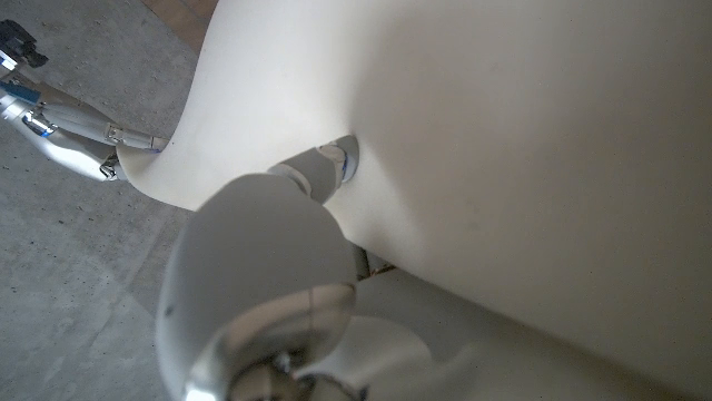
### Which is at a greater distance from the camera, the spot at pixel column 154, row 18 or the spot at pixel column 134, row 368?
The spot at pixel column 134, row 368 is the more distant one.

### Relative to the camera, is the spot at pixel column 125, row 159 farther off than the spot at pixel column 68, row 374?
No

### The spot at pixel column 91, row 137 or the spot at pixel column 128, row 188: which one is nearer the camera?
That would be the spot at pixel column 91, row 137.

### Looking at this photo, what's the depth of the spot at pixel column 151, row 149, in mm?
About 325 mm.

